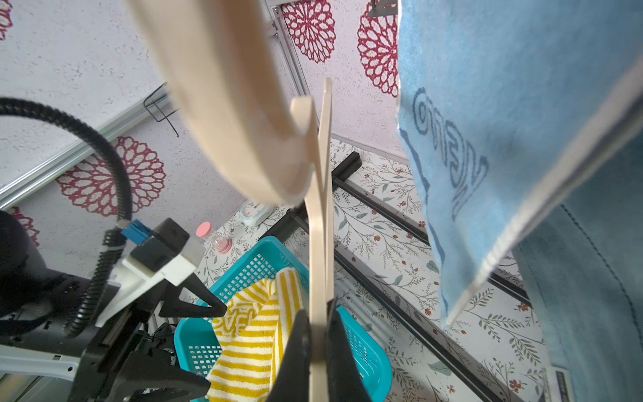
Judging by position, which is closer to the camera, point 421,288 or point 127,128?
point 421,288

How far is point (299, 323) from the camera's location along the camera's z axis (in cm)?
8.3

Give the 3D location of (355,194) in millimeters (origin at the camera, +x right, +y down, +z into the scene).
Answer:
(99, -7, 610)

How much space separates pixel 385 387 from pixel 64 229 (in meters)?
0.78

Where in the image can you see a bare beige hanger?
[315, 243]

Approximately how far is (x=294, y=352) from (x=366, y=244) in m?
0.50

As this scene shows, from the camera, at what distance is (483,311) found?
397 millimetres

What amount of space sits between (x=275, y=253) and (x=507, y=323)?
0.45 m

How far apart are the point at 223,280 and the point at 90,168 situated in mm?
420

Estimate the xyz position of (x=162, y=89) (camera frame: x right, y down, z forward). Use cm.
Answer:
(-39.0, -24.8, 55.7)

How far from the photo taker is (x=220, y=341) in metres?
0.46

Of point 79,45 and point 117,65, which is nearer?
point 79,45

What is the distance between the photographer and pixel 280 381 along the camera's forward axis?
61 mm

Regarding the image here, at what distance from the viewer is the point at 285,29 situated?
2.287 ft

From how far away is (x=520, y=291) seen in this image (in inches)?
15.22

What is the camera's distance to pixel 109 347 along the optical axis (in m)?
0.18

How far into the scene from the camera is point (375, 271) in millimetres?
503

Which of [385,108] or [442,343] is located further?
[385,108]
